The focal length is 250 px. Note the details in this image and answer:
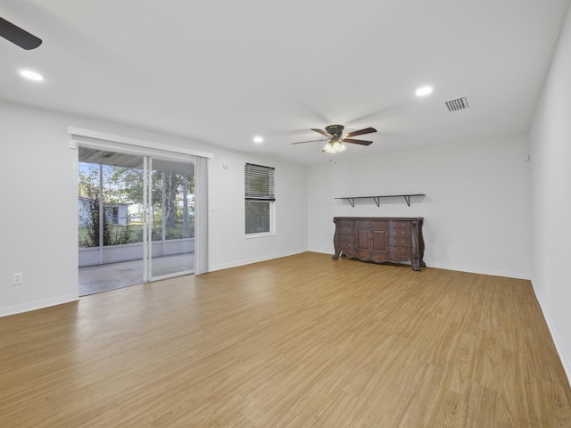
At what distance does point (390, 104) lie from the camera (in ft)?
10.3

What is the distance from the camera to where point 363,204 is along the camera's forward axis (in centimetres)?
623

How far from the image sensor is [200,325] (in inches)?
105

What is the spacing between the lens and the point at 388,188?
19.0 feet

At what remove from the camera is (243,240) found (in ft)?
18.5

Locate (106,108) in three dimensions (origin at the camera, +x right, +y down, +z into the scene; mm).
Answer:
(-2250, -1330, 3174)

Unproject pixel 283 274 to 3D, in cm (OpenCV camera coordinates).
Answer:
(-4, 113, 474)

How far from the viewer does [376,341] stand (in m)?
2.29

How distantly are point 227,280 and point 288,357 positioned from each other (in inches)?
98.5

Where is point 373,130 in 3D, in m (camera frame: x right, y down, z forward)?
(1.19, -1.12, 3.40)

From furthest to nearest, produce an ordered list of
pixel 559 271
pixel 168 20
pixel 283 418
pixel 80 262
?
pixel 80 262
pixel 559 271
pixel 168 20
pixel 283 418

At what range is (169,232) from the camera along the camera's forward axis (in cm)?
475

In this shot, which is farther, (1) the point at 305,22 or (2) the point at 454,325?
(2) the point at 454,325

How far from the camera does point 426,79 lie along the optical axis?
255 centimetres

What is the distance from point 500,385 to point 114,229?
696 cm

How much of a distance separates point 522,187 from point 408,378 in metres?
4.34

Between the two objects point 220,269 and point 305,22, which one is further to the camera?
point 220,269

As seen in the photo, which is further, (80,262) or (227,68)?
(80,262)

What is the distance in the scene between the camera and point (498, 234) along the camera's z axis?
4496 mm

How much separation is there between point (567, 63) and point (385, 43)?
122cm

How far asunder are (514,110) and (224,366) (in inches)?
179

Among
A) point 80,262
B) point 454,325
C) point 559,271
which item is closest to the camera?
point 559,271

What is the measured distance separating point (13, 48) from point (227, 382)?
3093mm
